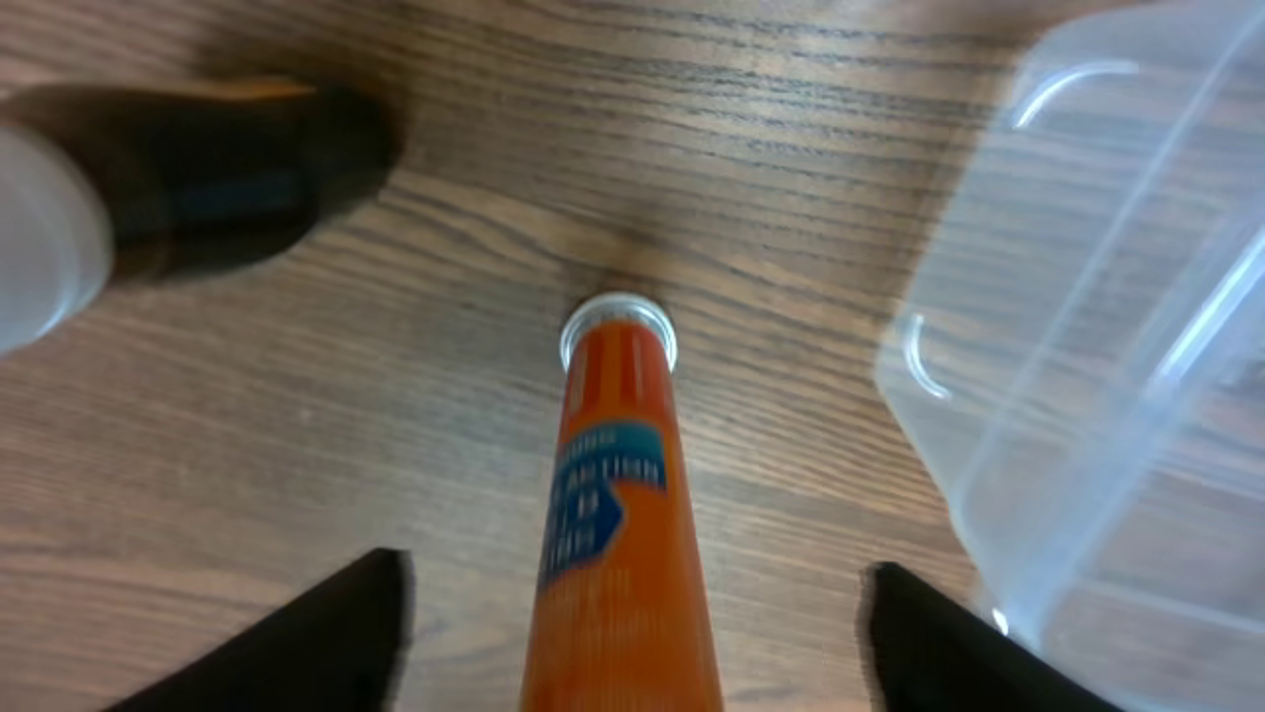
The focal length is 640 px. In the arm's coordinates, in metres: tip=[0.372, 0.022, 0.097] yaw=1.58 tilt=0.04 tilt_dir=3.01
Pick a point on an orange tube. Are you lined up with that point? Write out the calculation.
Orange tube: at (621, 655)
Where the gripper would land: (628, 585)
Gap right in the image ≈ -0.001 m
Gap up in the image ≈ 0.003 m
Image right, in the arm's axes = (cos(yaw), sin(yaw)) = (cos(1.58), sin(1.58)) = (-0.009, 1.000)
Image up, in the arm's axes = (-sin(yaw), cos(yaw)) = (-1.000, -0.009)
Move = gap right × image right + gap up × image up = -0.001 × (-0.009, 1.000) + 0.003 × (-1.000, -0.009) = (-0.003, -0.001) m
Target = tip + move = (0.372, 0.022) + (-0.003, -0.001) = (0.369, 0.021) m
Distance to move = √((-0.003)² + (-0.001)²) = 0.003 m
Lined up (within 0.02 m)? 0.003 < 0.02, so yes
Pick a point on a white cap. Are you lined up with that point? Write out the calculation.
White cap: at (54, 218)
Where the gripper would land: (628, 585)
Gap right in the image ≈ -0.071 m
Gap up in the image ≈ 0.054 m
Image right, in the arm's axes = (cos(yaw), sin(yaw)) = (cos(1.58), sin(1.58)) = (-0.009, 1.000)
Image up, in the arm's axes = (-sin(yaw), cos(yaw)) = (-1.000, -0.009)
Move = gap right × image right + gap up × image up = -0.071 × (-0.009, 1.000) + 0.054 × (-1.000, -0.009) = (-0.053, -0.071) m
Target = tip + move = (0.372, 0.022) + (-0.053, -0.071) = (0.319, -0.049) m
Distance to move = √((-0.053)² + (-0.071)²) = 0.089 m
Lined up (within 0.02 m)? 0.089 ≥ 0.02, so no
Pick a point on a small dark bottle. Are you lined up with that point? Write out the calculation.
Small dark bottle: at (168, 180)
Where the gripper would land: (628, 585)
Gap right in the image ≈ -0.070 m
Gap up in the image ≈ 0.055 m
Image right, in the arm's axes = (cos(yaw), sin(yaw)) = (cos(1.58), sin(1.58)) = (-0.009, 1.000)
Image up, in the arm's axes = (-sin(yaw), cos(yaw)) = (-1.000, -0.009)
Move = gap right × image right + gap up × image up = -0.070 × (-0.009, 1.000) + 0.055 × (-1.000, -0.009) = (-0.054, -0.070) m
Target = tip + move = (0.372, 0.022) + (-0.054, -0.070) = (0.318, -0.048) m
Distance to move = √((-0.054)² + (-0.070)²) = 0.088 m
Lined up (within 0.02 m)? 0.088 ≥ 0.02, so no
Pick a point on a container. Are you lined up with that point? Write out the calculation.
Container: at (1070, 374)
Where the gripper would land: (628, 585)
Gap right in the image ≈ 0.136 m
Gap up in the image ≈ -0.014 m (measured parallel to the ground, though from here the point appears above the landing spot)
Image right, in the arm's axes = (cos(yaw), sin(yaw)) = (cos(1.58), sin(1.58)) = (-0.009, 1.000)
Image up, in the arm's axes = (-sin(yaw), cos(yaw)) = (-1.000, -0.009)
Move = gap right × image right + gap up × image up = 0.136 × (-0.009, 1.000) + (-0.014) × (-1.000, -0.009) = (0.013, 0.136) m
Target = tip + move = (0.372, 0.022) + (0.013, 0.136) = (0.385, 0.158) m
Distance to move = √(0.013² + 0.136²) = 0.137 m
Lined up (within 0.02 m)? 0.137 ≥ 0.02, so no
